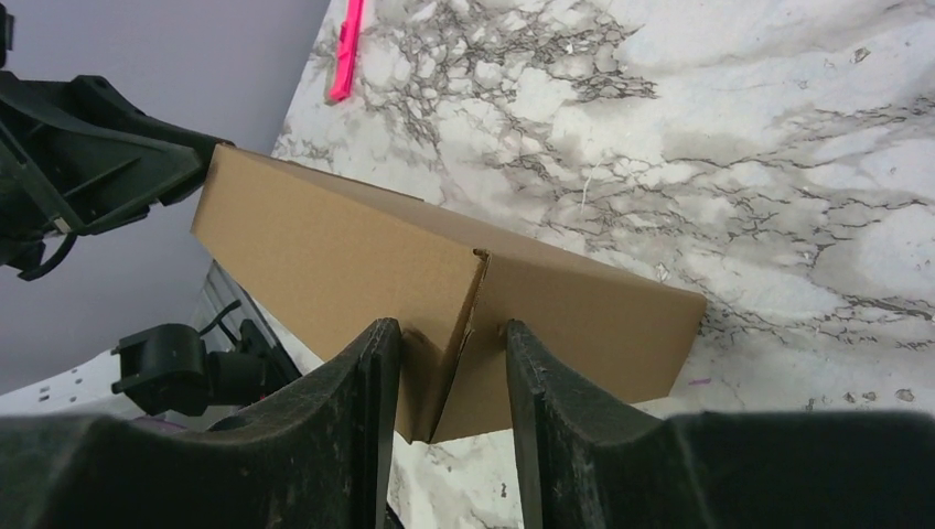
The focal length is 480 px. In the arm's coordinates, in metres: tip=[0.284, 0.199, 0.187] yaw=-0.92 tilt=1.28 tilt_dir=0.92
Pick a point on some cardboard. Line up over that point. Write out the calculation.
Cardboard: at (345, 254)
Spot straight below the gripper: (453, 328)
Offset right in the picture ~ -0.047 m
Offset up in the picture ~ 0.032 m
Picture right, in the arm's axes = (cos(yaw), sin(yaw)) = (cos(-0.92), sin(-0.92)) = (0.606, -0.796)
Picture up, in the arm's axes = (-sin(yaw), cos(yaw)) = (0.796, 0.606)
Move = offset right * picture right + offset up * picture up = -0.047 * (0.606, -0.796) + 0.032 * (0.796, 0.606) = (-0.003, 0.057) m
Target = tip + move = (0.284, 0.199) + (-0.003, 0.057) = (0.281, 0.256) m
Distance to move = sqrt((-0.003)**2 + 0.057**2) = 0.057 m
Lined up before the move (within 0.02 m)? 0.057 >= 0.02, so no
